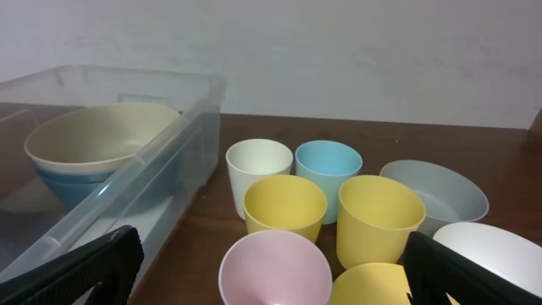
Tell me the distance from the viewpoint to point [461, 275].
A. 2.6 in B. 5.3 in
A
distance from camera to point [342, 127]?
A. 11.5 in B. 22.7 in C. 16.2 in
B
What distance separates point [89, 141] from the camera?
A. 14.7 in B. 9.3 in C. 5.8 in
A
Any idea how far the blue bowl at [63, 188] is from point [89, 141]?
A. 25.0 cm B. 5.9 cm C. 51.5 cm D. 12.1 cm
D
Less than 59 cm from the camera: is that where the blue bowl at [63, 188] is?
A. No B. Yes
B
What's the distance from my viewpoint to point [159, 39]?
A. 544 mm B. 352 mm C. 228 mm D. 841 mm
A
